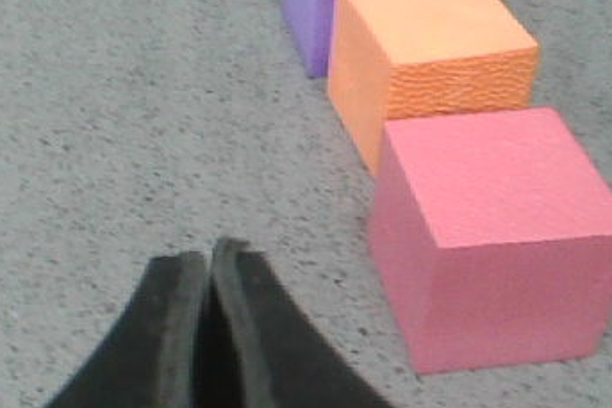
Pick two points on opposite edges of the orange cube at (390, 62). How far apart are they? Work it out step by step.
Physical span: about 8.4 cm
Edges: (328, 91), (507, 11)
Span in pixels = sqrt((507 - 328)^2 + (91 - 11)^2) = 196 px
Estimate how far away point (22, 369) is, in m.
0.289
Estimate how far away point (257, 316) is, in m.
0.099
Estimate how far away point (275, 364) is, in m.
0.087
